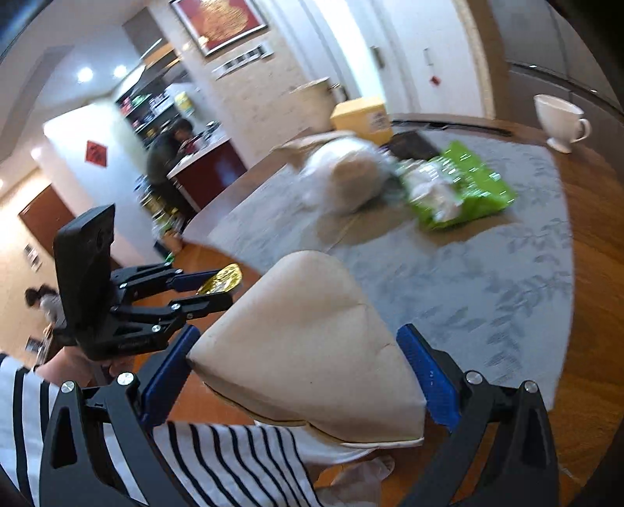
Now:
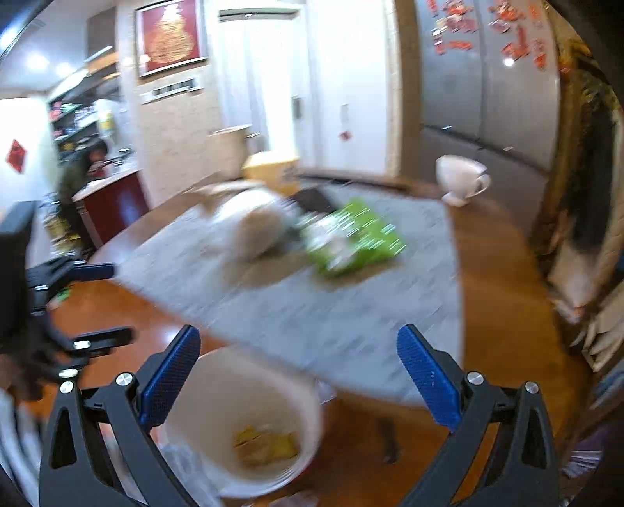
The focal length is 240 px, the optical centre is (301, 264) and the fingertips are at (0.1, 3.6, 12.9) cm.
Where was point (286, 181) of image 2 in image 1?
[379, 128]
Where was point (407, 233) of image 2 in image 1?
[514, 183]
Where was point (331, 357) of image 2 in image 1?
[431, 331]
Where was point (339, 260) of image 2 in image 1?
[446, 210]
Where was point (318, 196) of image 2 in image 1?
[415, 141]
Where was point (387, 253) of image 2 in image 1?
[496, 205]
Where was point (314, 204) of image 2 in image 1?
[411, 150]
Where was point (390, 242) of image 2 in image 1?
[498, 192]
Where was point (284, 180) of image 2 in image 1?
[376, 127]
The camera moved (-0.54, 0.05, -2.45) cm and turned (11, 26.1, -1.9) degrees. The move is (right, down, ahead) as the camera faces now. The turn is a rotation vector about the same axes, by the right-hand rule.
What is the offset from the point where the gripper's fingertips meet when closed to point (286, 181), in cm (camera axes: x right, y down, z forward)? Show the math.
Match in image 1: (379, 128)
Lens distortion: too large to triangulate
Estimated depth ≈ 32.9 cm
Right of the camera ≈ -2.2 cm
Down from the camera ≈ -11.9 cm
Offset = (right, down, depth) − fingertips = (-2.2, -11.9, 32.9) − (0.1, 3.6, 12.9) = (-2.3, -15.5, 20.0) cm
Between the fingers? no
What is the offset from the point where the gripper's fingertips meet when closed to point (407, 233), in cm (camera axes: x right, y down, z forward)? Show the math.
Match in image 1: (514, 183)
Lens distortion: too large to triangulate
Estimated depth ≈ 28.3 cm
Right of the camera ≈ 13.5 cm
Down from the camera ≈ -4.0 cm
Offset = (right, down, depth) − fingertips = (13.5, -4.0, 28.3) − (0.1, 3.6, 12.9) = (13.4, -7.6, 15.4) cm
Between the fingers? no
